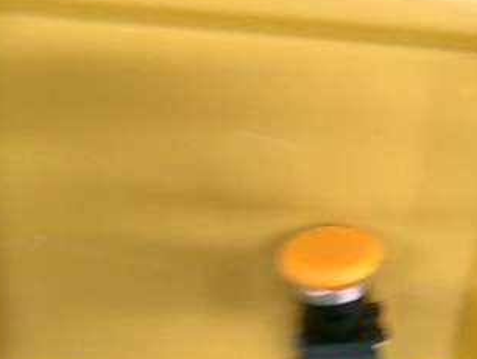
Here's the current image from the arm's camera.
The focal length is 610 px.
Looking at the picture, is the orange-yellow cap @ [329, 258] down or up from the yellow tray @ [94, 138]? Just say which.
=> down
Compared with the orange-yellow cap @ [329, 258], is the yellow tray @ [94, 138] on the right or the left in the picture?
=> left
